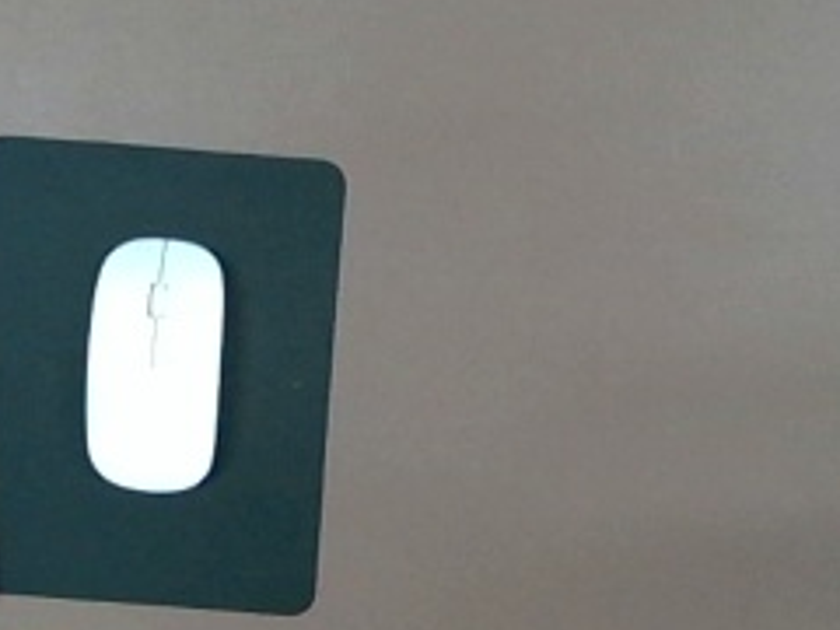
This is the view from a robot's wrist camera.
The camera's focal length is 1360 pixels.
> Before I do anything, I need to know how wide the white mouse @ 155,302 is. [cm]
Somewhere near 5.8 cm.
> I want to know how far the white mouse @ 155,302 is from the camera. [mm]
The camera is 600 mm from the white mouse @ 155,302.
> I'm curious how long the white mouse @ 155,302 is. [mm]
Looks like 113 mm.
